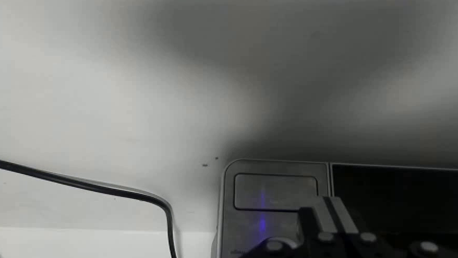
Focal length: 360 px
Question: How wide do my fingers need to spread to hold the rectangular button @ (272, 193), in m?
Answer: About 0.025 meters, judging by the image.

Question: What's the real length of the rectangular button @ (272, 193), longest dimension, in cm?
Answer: Estimated 6.0 centimeters.

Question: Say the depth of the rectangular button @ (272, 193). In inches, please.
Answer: Around 10.0 inches.

